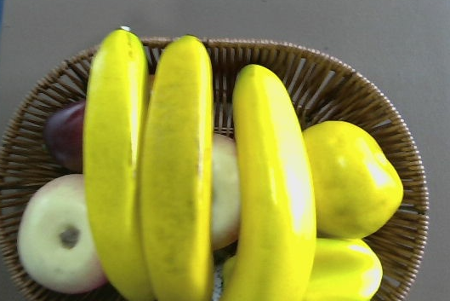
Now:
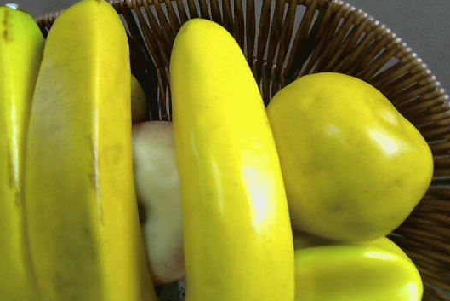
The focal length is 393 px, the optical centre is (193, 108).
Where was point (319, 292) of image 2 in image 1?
[319, 267]
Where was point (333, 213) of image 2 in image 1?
[339, 216]
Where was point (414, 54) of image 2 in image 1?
[402, 120]
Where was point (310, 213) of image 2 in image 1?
[322, 214]
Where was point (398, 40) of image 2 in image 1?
[393, 108]
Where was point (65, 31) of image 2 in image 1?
[175, 61]
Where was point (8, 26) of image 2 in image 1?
[131, 48]
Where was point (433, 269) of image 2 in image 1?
[387, 265]
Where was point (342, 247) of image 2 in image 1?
[336, 240]
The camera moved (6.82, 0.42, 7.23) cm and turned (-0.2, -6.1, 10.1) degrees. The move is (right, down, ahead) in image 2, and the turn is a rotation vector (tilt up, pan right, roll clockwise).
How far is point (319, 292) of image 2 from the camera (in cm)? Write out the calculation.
Same point in image 1: (319, 267)
Lens distortion: small
Corrected for the turn = (319, 267) rotated by (0.2, 6.1, -10.1) degrees = (394, 243)
Shift in x = 394 − 319 = 75 px
Pixels from centre = 394 − 193 = 201 px
Depth = (focal length × move right − pixels from centre × move ahead) / shift = (393 × 6.82 − 201 × 7.23) / 75 = (2680.26 − 1453.23) / 75 = 1227.03 / 75 = 16.4 cm
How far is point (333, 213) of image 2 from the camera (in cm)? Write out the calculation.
Same point in image 1: (339, 216)
Lens distortion: small
Corrected for the turn = (339, 216) rotated by (0.2, 6.1, -10.1) degrees = (406, 187)
Shift in x = 406 − 333 = 73 px
Pixels from centre = 406 − 193 = 213 px
Depth = (focal length × move right − pixels from centre × move ahead) / shift = (393 × 6.82 − 213 × 7.23) / 73 = (2680.26 − 1539.99) / 73 = 1140.27 / 73 = 15.6 cm
